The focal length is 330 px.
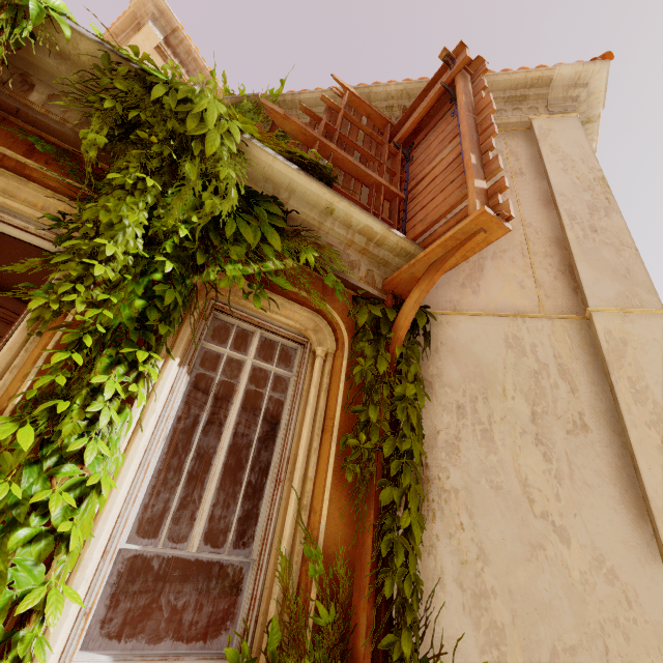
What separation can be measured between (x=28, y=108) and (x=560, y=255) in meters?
5.48

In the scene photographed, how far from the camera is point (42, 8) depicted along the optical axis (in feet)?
7.60

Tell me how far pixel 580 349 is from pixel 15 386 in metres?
4.74

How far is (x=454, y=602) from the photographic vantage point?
2549mm

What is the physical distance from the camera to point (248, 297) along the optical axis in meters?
3.02

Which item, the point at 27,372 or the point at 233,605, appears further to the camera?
the point at 233,605

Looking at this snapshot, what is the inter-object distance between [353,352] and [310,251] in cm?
115

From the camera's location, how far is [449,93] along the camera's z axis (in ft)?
15.9

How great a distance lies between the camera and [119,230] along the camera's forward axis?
2.50 meters

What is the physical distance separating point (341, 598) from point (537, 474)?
6.35 ft

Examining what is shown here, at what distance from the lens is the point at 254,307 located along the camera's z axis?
3318 millimetres

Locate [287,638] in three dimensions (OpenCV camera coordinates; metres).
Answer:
(-0.30, 2.09, 2.25)

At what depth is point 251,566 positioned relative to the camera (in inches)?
105

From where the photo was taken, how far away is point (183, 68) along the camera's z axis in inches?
364

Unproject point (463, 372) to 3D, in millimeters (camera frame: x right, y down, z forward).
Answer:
(1395, 432, 3502)

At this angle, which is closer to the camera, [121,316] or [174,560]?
[121,316]

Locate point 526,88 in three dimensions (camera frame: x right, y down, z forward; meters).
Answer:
(3.25, -4.04, 5.52)

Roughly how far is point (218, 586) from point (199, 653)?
19.8ft

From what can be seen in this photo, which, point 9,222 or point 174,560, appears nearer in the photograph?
point 9,222

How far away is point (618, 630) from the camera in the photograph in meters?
2.35

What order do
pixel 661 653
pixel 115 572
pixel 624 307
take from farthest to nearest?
1. pixel 115 572
2. pixel 624 307
3. pixel 661 653

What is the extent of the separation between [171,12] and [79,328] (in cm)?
1048

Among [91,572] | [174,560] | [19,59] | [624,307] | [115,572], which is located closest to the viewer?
[91,572]
